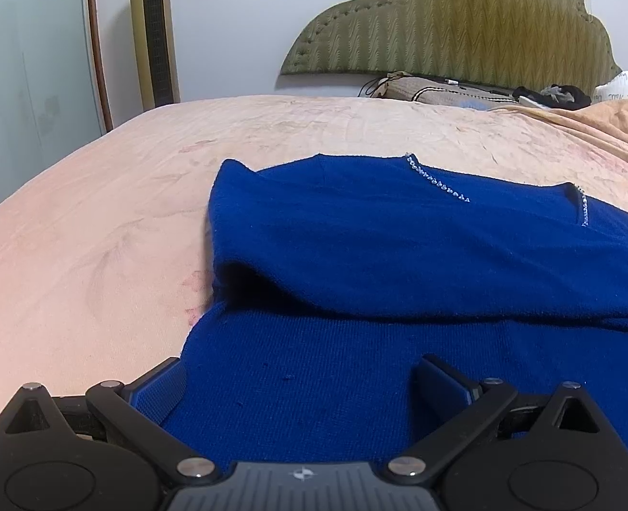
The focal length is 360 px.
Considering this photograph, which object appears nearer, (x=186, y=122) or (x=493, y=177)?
(x=493, y=177)

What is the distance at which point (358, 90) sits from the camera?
4.436ft

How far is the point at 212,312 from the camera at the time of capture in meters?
0.158

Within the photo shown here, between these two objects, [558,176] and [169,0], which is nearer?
[558,176]

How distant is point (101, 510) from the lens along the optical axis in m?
0.039

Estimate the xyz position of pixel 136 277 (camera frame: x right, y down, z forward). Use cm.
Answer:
(-10.2, 1.2, 18.7)

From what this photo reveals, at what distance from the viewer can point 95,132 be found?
1.175 meters

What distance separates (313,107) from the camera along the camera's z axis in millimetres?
534

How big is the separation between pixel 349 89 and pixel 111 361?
1.438 m

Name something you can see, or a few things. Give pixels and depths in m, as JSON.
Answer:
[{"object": "gold tower fan", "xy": [155, 32], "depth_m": 0.908}, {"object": "pink bedspread", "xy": [66, 263], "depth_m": 0.197}, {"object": "royal-blue knit sweater", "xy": [402, 254], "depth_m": 0.190}, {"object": "olive padded headboard", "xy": [450, 27], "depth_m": 1.191}]

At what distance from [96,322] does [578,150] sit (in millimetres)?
674

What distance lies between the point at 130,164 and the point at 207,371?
0.301 m

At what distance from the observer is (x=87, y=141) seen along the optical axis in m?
1.101

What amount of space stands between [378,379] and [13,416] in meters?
0.127

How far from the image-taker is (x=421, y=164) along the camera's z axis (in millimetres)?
332

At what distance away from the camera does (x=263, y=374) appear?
0.441ft

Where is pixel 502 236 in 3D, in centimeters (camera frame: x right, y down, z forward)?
(12.3, -1.4, 20.8)

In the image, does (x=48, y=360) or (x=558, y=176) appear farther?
(x=558, y=176)
